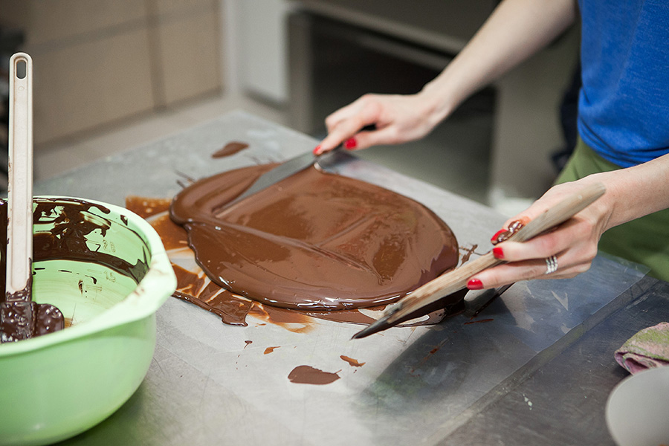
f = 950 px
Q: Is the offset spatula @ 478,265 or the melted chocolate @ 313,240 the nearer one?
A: the offset spatula
